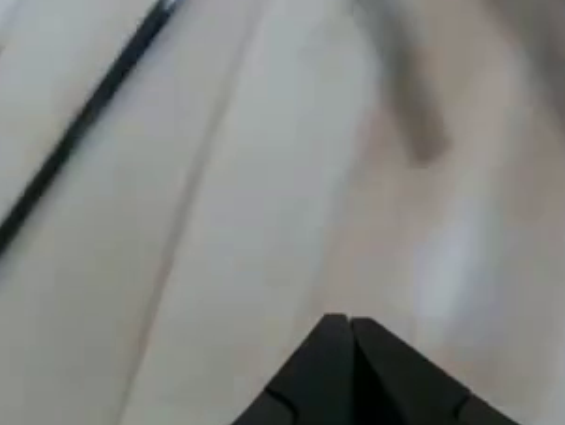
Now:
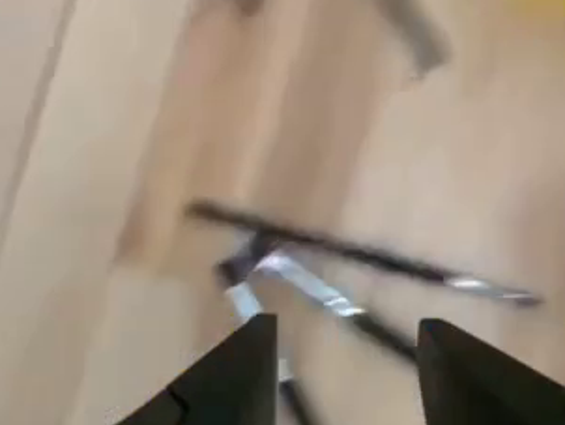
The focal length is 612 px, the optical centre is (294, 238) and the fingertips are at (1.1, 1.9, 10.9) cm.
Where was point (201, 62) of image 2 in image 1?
[366, 217]
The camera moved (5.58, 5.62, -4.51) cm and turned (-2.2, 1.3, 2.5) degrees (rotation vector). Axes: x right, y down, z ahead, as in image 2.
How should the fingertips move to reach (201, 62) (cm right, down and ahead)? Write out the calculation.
Match in image 1: (366, 217)
Lens distortion: small
Without the rotation = (366, 217) rotated by (2.2, -1.3, -2.5) degrees = (351, 191)
Shift in x = 351 - 201 = 150 px
Pixels from centre = 351 - 294 = 57 px
Depth = (focal length * move right - pixels from centre * move ahead) / shift = (612 * 5.58 - 57 * (-4.51)) / 150 = (3414.96 - (-257.07)) / 150 = 3672.03 / 150 = 24.5 cm
Right of the camera = (x - centre x) * depth / focal length = (201 - 294) * 24.5 / 612 = -3.7 cm
Down from the camera = (y - centre y) * depth / focal length = (62 - 238) * 24.5 / 612 = -7.0 cm
From the fingertips = (right, down, depth) - fingertips = (-3.7, -7.0, 24.5) - (1.1, 1.9, 10.9) = (-4.8, -8.9, 13.6) cm
If I closed now, would that point be between the fingertips? no
